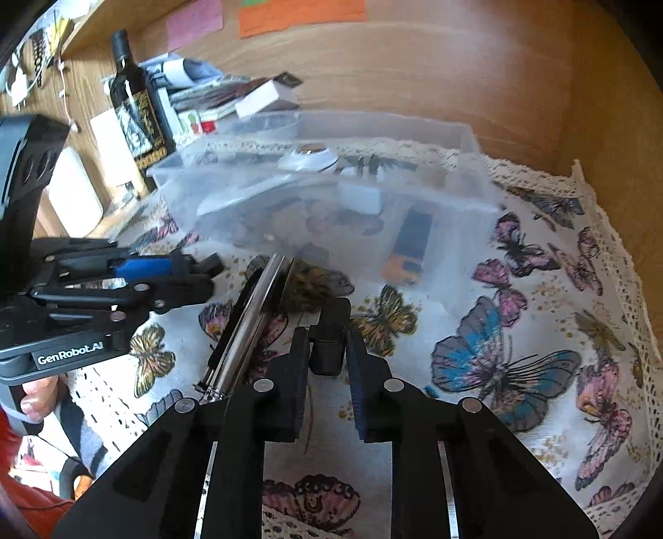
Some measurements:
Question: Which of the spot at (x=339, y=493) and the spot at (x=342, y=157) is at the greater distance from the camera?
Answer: The spot at (x=342, y=157).

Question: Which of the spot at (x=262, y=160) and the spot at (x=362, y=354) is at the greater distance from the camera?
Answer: The spot at (x=262, y=160).

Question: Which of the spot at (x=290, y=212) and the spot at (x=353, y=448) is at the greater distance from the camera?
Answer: The spot at (x=290, y=212).

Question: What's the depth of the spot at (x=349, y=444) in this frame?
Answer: 3.9 inches.

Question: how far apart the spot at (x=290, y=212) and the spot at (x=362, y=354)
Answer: 3.5 inches.

